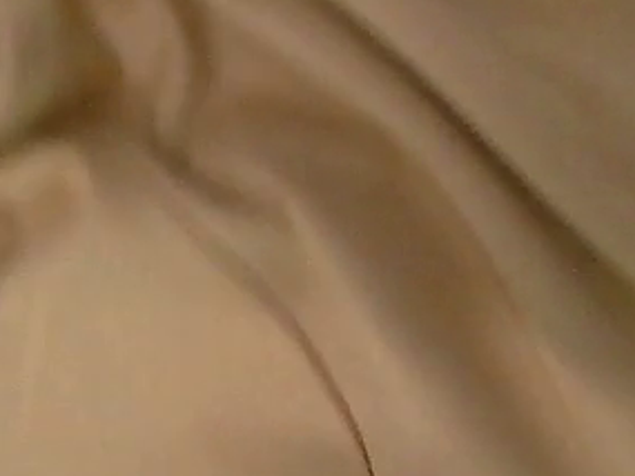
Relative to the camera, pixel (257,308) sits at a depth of 16.1 cm.
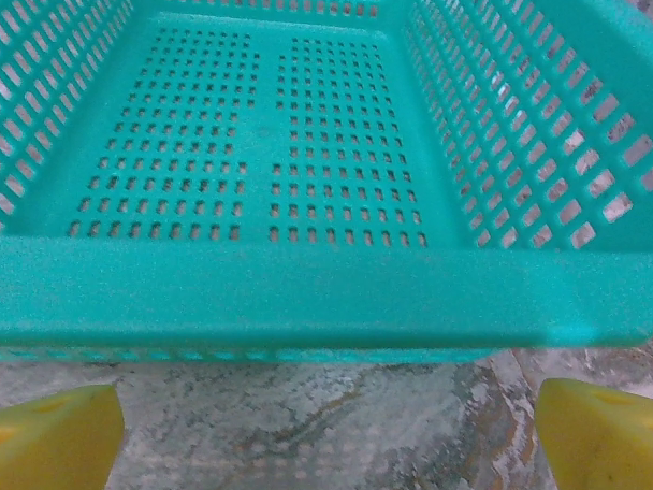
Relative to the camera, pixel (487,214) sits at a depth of 18.5 cm.
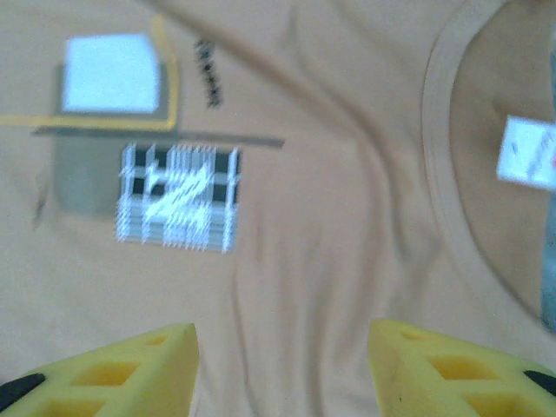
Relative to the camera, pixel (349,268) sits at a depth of 18.1 cm.
